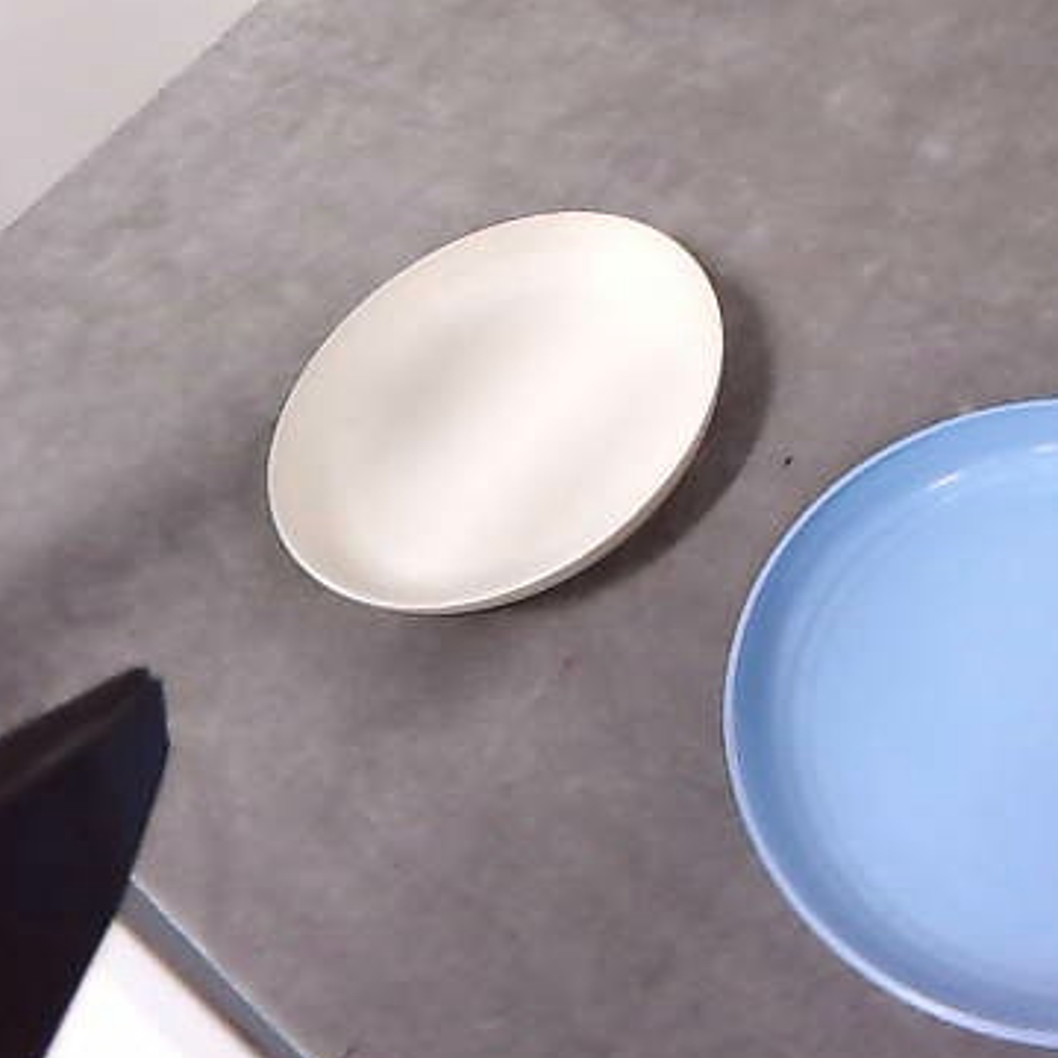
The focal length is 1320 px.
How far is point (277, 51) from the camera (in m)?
0.824
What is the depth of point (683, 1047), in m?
0.379
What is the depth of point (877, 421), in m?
0.489
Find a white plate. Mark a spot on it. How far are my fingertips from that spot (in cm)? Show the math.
Where the fingertips would meet: at (663, 708), depth ≈ 12.3 cm
White plate: at (498, 412), depth ≈ 55.8 cm
Forward = object depth − fingertip depth = 55.8 − 12.3 = 43.5 cm
Right of the fingertips ≈ -6.6 cm
Down from the fingertips ≈ -2.0 cm
Straight-line distance = √(forward² + right² + down²) = √(43.5² + (-6.6)² + (-2.0)²) = 44.0 cm
